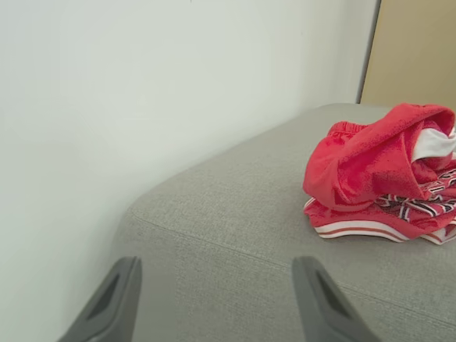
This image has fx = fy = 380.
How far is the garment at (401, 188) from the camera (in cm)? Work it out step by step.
Physical size ≈ 14.4 cm
Endpoints: (399, 241), (406, 103)
Size in pixels = √((406 − 399)² + (241 − 103)²) = 138 px
Depth = focal length × physical size / size in pixels = 380 × 14.4 / 138 = 39.7 cm
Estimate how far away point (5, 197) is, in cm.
46.4
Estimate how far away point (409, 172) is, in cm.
35.8
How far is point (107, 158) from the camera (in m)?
0.588
